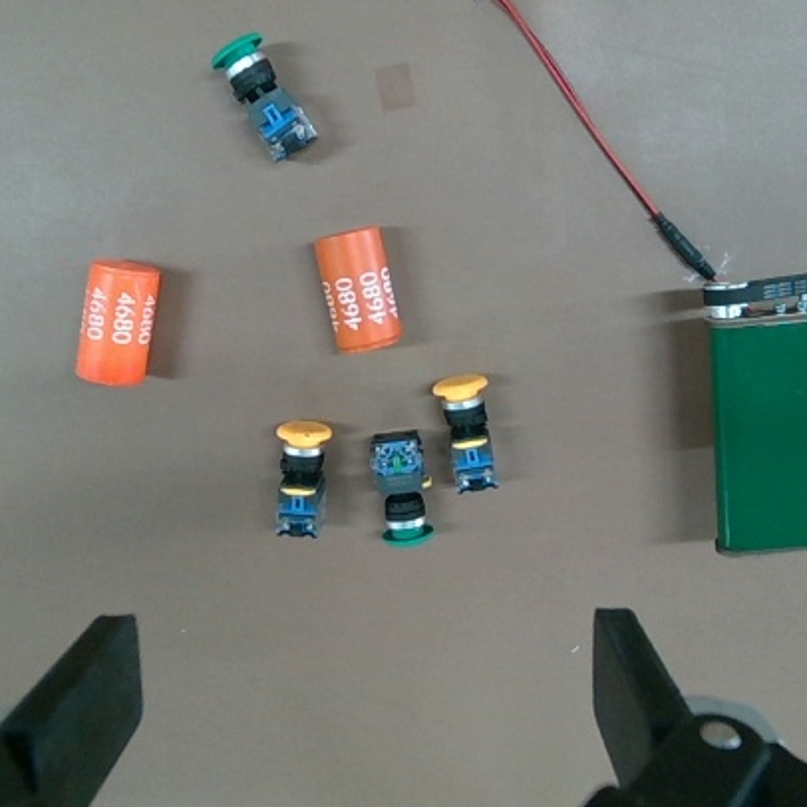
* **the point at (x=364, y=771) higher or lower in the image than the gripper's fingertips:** lower
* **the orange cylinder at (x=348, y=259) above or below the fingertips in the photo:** above
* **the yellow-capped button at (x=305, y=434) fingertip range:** 37.9 cm
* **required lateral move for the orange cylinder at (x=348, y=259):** left
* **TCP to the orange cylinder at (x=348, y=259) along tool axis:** 35.1 cm
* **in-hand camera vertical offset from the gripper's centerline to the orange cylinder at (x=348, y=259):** up by 8.4 cm
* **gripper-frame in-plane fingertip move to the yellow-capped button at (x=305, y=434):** left by 7.0 cm, down by 3.7 cm
